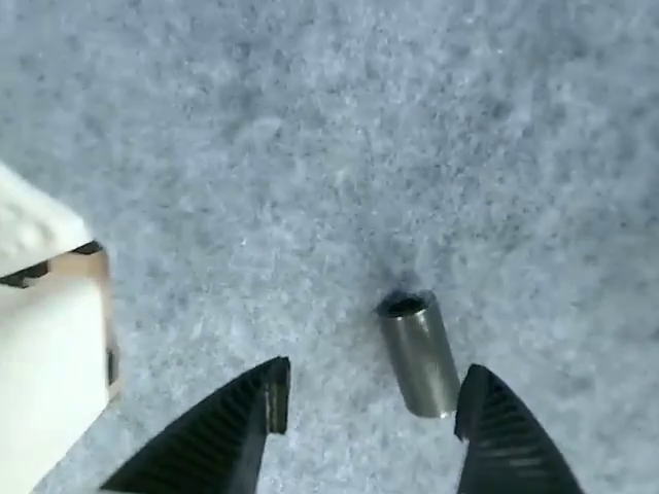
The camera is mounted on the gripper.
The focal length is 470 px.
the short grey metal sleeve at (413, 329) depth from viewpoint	6.0 in
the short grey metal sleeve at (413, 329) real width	0.8 in
